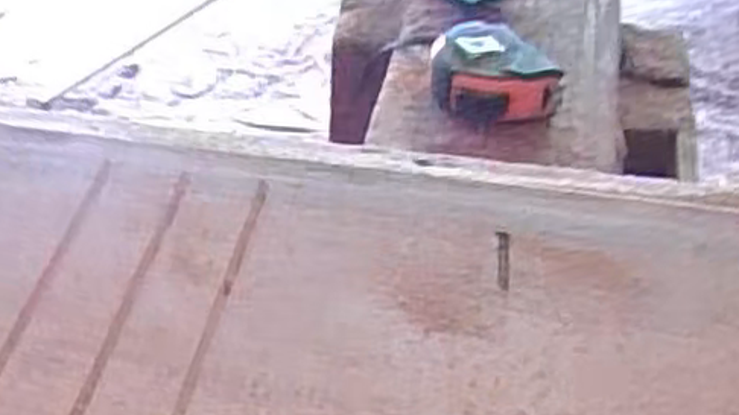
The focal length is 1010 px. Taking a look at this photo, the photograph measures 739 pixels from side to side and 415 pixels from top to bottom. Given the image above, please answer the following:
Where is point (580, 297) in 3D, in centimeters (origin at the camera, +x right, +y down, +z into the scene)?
(10.2, 4.5, 51.4)

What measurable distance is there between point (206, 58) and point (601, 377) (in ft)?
4.817

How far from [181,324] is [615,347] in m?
0.209

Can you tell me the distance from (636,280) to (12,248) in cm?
32.9

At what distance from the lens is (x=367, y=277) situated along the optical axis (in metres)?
0.523

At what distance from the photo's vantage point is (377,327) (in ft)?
1.637

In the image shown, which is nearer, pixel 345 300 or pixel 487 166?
pixel 345 300

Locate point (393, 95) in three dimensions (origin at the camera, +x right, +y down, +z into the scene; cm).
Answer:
(1.3, -7.3, 67.3)

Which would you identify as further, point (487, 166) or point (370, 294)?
point (487, 166)

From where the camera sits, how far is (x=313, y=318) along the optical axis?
50.2 centimetres

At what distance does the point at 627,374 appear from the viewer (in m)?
0.483

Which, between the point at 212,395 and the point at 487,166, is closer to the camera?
the point at 212,395

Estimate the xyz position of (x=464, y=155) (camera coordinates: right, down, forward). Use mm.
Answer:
(55, -31, 627)

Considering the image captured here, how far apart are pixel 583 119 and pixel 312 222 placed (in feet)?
0.704

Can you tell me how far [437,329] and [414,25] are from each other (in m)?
0.305

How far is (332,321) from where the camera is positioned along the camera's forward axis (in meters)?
0.500

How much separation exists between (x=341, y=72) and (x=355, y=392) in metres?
0.375

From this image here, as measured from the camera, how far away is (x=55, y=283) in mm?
519

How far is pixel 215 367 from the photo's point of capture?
0.481 meters

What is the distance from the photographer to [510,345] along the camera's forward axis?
492 mm

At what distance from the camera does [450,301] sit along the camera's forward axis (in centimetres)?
50.9
